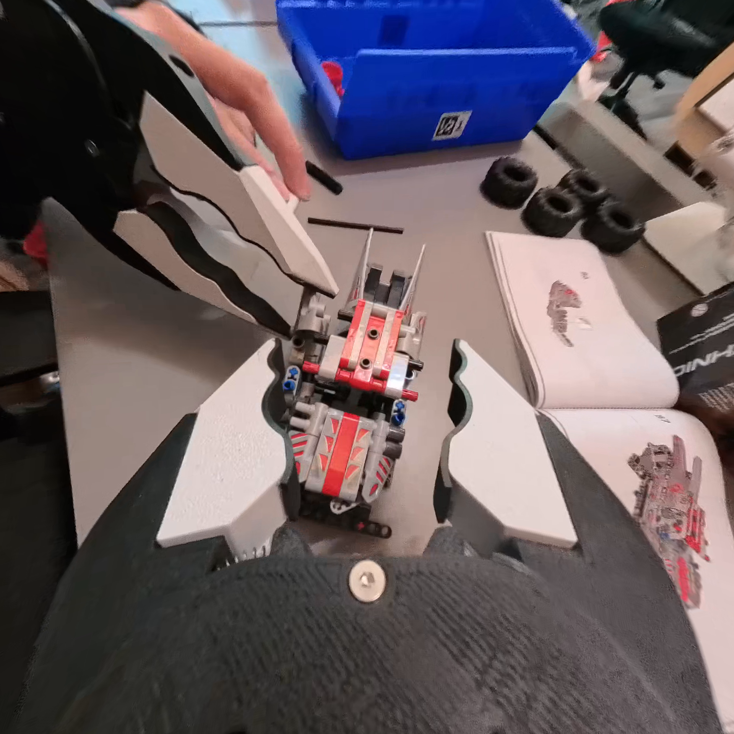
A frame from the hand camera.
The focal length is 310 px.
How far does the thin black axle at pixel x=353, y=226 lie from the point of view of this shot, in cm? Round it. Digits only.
31
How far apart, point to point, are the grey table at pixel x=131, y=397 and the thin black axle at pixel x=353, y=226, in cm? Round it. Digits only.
24
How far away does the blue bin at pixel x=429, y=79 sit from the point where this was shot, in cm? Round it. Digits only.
30
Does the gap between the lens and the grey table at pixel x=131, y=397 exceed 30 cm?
no
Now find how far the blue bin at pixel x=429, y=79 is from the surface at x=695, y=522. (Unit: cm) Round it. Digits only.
43
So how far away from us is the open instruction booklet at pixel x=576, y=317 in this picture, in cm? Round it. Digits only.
29
